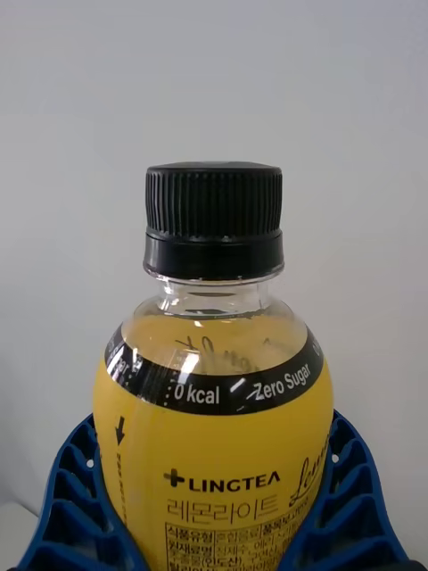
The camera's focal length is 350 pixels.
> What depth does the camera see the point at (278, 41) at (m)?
I'd estimate 0.326m.
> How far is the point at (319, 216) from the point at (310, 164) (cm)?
5.2cm or so.
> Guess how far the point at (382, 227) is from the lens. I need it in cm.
I'd say 33.4cm.
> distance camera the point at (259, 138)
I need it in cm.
About 35.5cm from the camera.
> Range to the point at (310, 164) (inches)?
13.5in, roughly.
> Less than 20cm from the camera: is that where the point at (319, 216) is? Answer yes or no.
No
